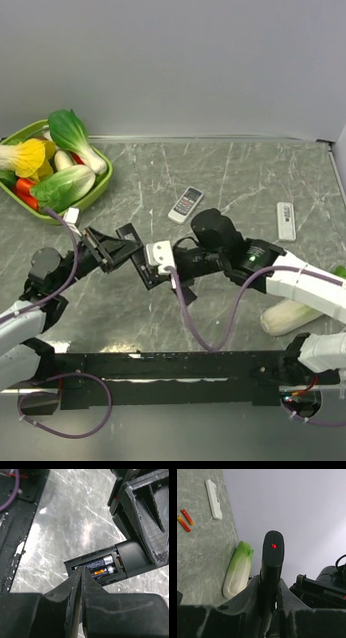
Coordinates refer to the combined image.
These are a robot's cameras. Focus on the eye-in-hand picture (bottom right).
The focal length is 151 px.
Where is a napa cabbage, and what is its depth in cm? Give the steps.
Location: (237, 571)
Endpoints: (228, 568), (249, 574)
Apparent size = sqrt((249 - 228)^2 + (574 - 568)^2) = 22 px
True size ≈ 8.2 cm
Distance = focal length * true size / apparent size = 151 * 8.2 / 22 = 56.3 cm
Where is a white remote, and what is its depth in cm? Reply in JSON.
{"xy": [214, 493], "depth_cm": 51.9}
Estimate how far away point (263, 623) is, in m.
0.132
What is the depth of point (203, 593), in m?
0.393
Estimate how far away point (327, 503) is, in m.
0.736
